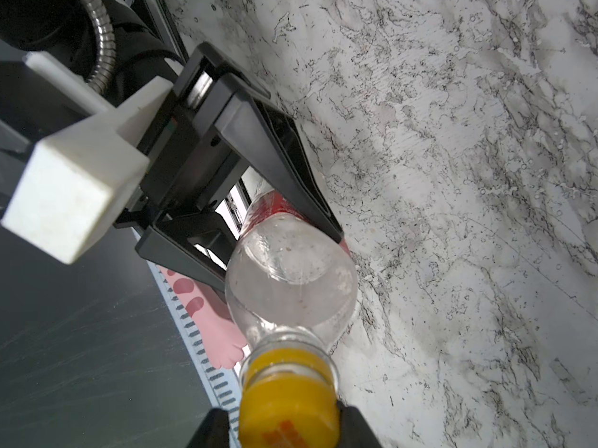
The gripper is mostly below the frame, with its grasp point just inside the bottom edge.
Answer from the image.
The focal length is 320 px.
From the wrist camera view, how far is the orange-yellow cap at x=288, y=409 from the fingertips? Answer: 2.2 cm in a straight line.
